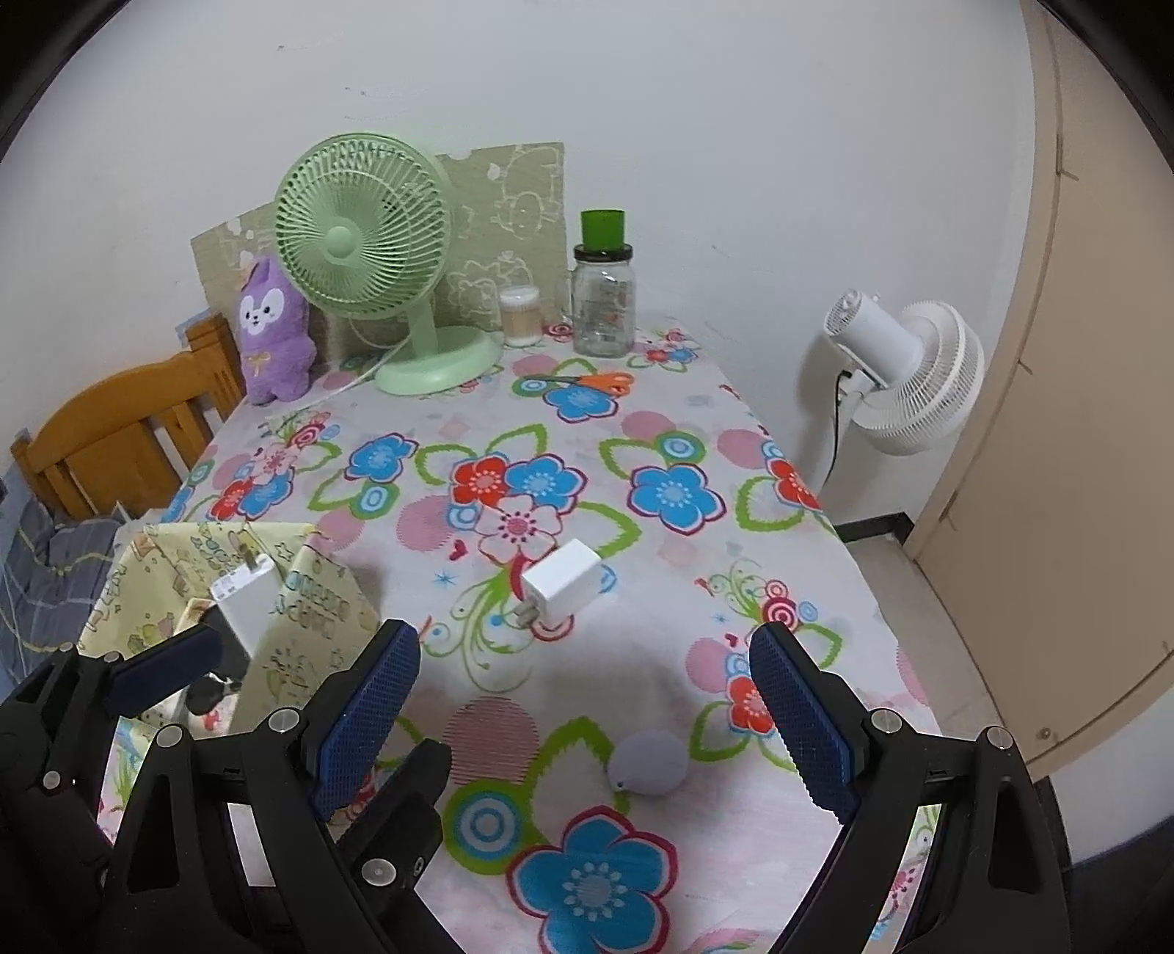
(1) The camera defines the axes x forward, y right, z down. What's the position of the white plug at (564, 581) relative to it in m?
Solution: (0.268, -0.011, 0.047)
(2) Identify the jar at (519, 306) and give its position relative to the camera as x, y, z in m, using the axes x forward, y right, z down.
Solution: (0.559, -0.085, -0.262)
